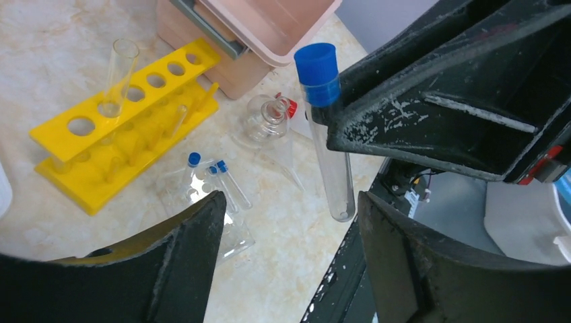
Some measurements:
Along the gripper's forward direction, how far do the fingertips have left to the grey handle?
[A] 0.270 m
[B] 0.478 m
A
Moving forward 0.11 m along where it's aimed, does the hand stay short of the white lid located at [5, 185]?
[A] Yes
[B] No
B
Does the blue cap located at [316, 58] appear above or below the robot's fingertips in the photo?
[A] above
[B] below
A
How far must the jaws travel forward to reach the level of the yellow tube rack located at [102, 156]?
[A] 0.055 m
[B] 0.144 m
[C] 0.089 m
B
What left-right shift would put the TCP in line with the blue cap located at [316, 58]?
right by 0.007 m
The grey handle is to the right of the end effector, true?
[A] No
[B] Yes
A
